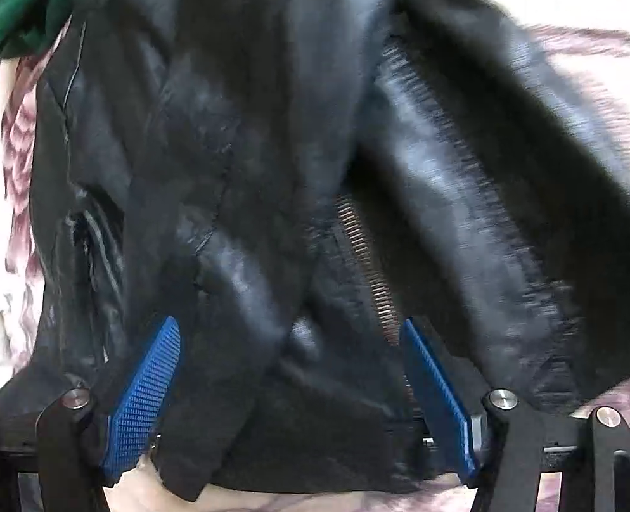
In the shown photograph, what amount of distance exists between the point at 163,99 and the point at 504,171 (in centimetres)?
17.7

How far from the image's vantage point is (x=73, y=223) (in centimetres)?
26.5

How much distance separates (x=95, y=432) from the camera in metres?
0.07

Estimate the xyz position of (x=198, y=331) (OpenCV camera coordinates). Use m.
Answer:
(-0.065, 0.044, 0.212)

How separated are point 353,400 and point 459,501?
85mm

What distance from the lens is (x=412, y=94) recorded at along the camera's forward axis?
15.2 cm

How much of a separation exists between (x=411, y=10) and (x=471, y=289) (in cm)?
12.1

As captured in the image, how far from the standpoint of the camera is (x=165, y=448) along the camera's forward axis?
0.26 meters

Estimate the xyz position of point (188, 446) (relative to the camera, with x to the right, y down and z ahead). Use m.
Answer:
(-0.086, 0.137, 0.242)

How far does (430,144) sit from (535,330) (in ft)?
0.30

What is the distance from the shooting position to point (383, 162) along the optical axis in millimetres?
157

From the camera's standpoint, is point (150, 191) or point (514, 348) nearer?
point (514, 348)

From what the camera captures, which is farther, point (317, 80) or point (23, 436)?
point (317, 80)

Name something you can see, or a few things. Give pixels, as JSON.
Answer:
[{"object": "black leather jacket", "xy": [229, 137]}]

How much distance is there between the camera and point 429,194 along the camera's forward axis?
15.2 cm

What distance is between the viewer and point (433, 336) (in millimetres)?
101

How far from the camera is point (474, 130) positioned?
146 mm

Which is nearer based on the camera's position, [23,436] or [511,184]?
[23,436]
